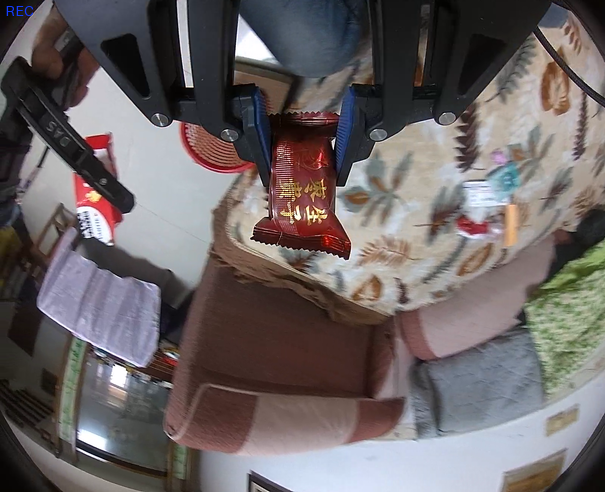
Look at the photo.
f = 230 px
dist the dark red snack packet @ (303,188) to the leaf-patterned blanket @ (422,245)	512 millimeters
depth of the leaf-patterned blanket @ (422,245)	519 millimeters
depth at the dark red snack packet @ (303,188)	101 millimeters
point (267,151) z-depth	91 millimeters
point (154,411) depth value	1832 millimeters
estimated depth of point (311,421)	537 millimeters
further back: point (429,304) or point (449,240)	Point (429,304)
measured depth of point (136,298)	1291 millimeters
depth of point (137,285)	1337 millimeters
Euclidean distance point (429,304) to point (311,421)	595 millimeters
